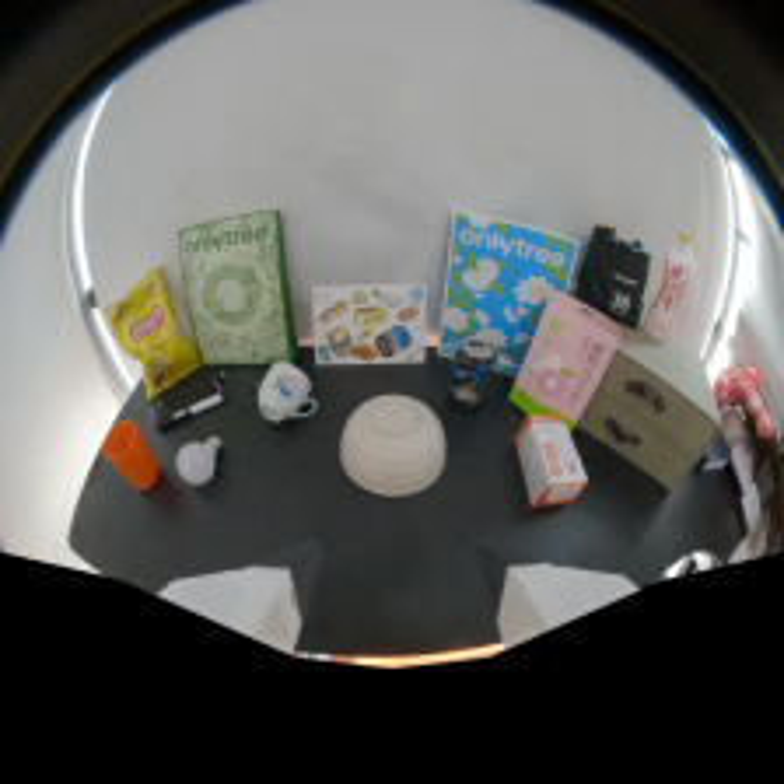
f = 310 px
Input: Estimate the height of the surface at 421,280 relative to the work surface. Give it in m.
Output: 0.146
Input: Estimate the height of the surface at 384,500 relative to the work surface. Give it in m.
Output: 0.000
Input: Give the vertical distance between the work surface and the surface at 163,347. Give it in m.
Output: 0.086
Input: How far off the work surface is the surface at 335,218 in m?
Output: 0.261
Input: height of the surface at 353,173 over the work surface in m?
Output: 0.340
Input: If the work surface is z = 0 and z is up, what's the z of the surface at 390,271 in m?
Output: 0.163
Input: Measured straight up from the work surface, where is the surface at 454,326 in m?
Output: 0.072
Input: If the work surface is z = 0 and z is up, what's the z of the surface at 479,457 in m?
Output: 0.000
